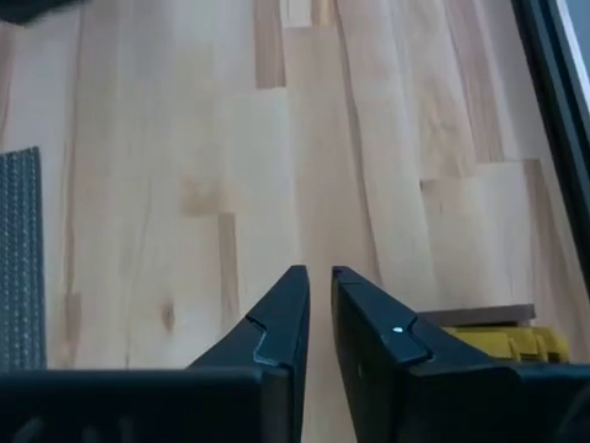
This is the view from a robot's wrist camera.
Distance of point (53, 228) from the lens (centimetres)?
Roughly 28.3 cm from the viewpoint.
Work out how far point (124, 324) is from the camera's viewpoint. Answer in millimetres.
Close to 265 mm.
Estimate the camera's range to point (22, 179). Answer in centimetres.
Estimated at 29.3 cm.
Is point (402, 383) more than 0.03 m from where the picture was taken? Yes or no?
yes
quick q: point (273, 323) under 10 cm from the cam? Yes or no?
yes
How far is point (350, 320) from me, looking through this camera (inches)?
About 3.4 in from the camera.
